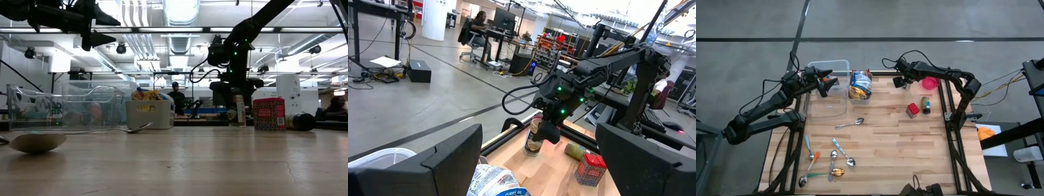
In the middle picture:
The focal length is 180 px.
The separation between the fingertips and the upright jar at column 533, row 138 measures forty-five centimetres.
